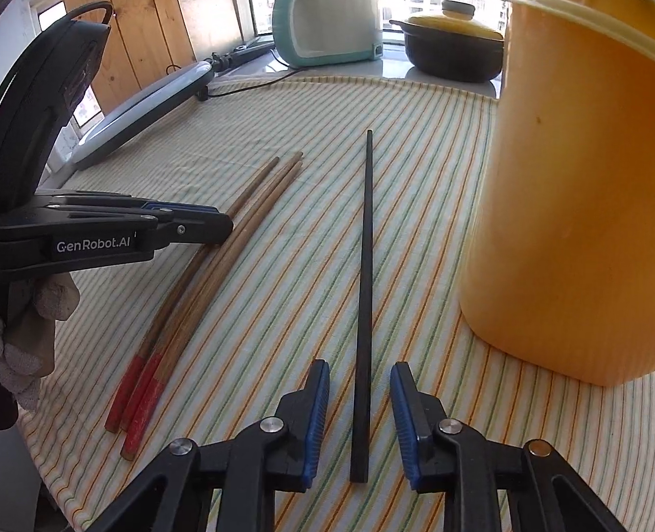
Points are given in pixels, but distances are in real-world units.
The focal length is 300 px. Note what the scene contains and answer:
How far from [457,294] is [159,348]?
0.160m

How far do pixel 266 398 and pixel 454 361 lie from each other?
0.086 m

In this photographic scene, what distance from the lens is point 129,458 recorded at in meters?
0.106

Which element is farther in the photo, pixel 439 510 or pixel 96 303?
pixel 96 303

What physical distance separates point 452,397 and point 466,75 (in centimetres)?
41.7

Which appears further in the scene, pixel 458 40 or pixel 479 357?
pixel 458 40

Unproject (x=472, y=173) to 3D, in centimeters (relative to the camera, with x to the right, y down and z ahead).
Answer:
(10.6, -7.1, 19.9)

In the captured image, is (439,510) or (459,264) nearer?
(439,510)

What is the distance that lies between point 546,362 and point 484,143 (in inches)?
7.83

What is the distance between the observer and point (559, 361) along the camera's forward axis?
0.097m

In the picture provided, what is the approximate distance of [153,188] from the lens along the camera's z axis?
0.238 meters

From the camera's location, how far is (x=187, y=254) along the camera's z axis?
7.13 inches

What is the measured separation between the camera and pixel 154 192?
0.763ft

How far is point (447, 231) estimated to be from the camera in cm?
16.8

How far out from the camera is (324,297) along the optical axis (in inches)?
5.93

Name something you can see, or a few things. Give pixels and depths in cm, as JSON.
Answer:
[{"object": "yellow holder cup", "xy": [598, 194], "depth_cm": 4.5}, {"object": "black chopstick", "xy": [365, 267], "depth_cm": 15.5}]

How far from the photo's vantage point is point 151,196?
0.230 m

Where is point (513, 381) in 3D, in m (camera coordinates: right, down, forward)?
(0.084, 0.052, 0.111)
